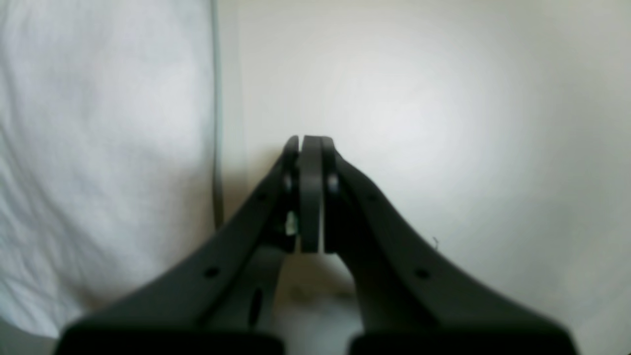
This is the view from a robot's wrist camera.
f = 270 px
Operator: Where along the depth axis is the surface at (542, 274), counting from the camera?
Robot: 14.9 cm
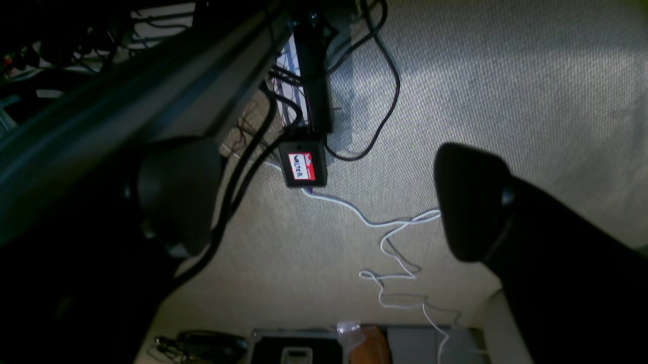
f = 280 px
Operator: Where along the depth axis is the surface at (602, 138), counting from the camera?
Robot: 26.7 cm
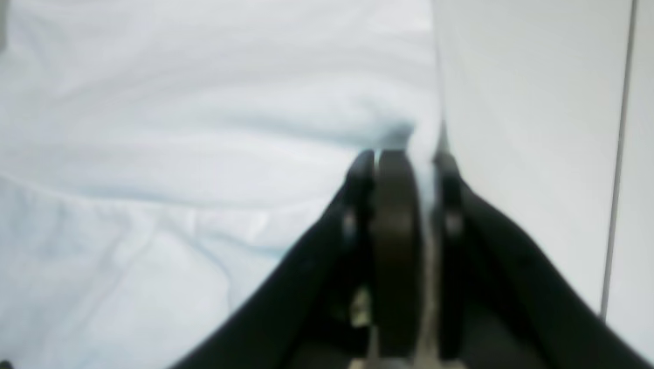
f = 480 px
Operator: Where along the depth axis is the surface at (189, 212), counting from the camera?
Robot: 15.1 cm
